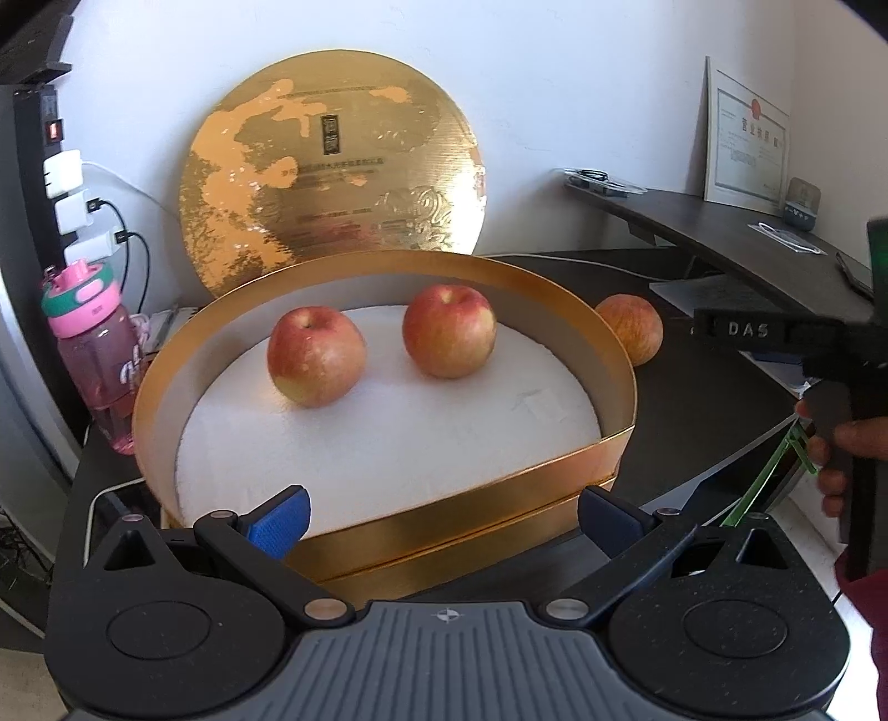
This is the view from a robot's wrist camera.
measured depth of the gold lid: 38.6 cm.
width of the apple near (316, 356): 7.6 cm.
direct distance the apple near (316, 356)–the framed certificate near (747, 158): 96.5 cm.
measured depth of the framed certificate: 62.5 cm.
